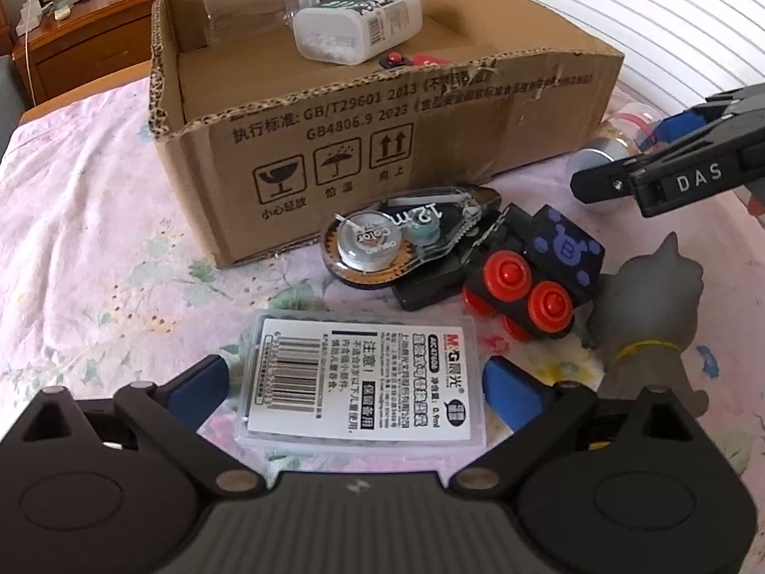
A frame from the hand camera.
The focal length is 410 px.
Give me the longest visible dimension of the barcoded card at pixel <330, 380>. Use centimetres. Digits only.
Answer: 7.7
the flowered bedsheet at pixel <92, 289> vs the barcoded card at pixel <330, 380>, which is further away
Answer: flowered bedsheet
Need the farther of the wooden nightstand at pixel <104, 36> and the box at pixel <269, 140> from the camera.
Answer: wooden nightstand
